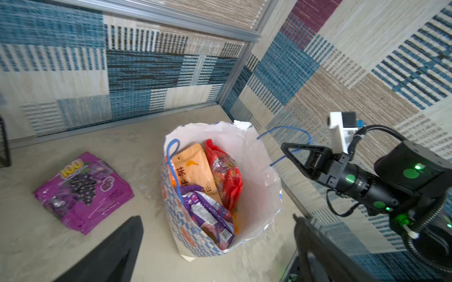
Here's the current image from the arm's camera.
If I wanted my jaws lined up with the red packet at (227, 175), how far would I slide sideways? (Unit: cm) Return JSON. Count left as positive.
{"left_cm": -3.2}
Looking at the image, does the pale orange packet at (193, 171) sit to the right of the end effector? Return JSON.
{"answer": false}
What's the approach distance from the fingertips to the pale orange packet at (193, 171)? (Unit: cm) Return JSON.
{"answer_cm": 29.7}
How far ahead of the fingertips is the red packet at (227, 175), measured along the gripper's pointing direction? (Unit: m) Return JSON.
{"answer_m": 0.277}
